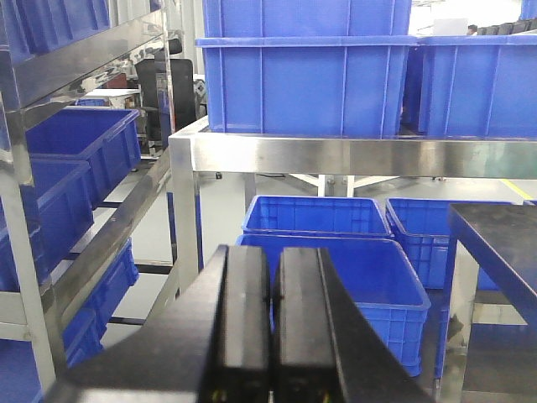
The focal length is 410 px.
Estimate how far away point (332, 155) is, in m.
0.640
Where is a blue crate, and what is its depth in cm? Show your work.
Location: (310, 87)
Endpoints: (207, 87), (403, 87)
Span in pixels = 403 - 207 = 196 px
Physical span: about 31.6 cm
Depth = focal length * physical span / span in pixels = 410 * 31.6 / 196 = 66.1 cm
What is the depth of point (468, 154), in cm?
61.8
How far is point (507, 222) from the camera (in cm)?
60.0
